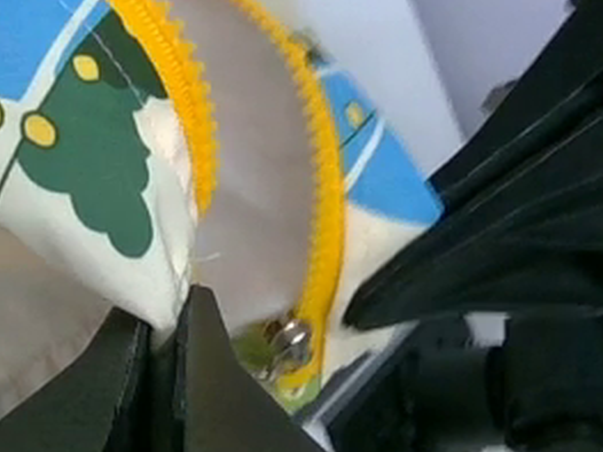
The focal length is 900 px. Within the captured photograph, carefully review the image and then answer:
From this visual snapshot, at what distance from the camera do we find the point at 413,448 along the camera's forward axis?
560 mm

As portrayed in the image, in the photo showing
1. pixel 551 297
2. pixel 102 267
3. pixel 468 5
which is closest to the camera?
pixel 102 267

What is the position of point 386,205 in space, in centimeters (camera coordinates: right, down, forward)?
(1.8, -0.5, 19.6)

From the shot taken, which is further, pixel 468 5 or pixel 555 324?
pixel 468 5

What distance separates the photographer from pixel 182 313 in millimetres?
128

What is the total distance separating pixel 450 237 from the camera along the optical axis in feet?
0.663

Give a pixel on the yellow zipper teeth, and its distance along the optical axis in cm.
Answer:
(143, 19), 13.6 cm

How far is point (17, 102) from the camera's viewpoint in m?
0.124

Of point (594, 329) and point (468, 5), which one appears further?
point (468, 5)

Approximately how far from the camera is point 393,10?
28.37 inches

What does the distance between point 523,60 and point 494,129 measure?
1.867 ft

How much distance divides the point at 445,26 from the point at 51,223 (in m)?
0.678

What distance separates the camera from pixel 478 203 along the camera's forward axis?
0.202 m

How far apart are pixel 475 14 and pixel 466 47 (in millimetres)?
28

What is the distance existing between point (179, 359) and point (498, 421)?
1.450 feet

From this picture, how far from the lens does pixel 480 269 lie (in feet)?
0.697

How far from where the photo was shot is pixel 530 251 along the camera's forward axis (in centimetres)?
21.5

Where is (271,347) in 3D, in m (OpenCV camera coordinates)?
(-0.007, 0.027, 0.200)
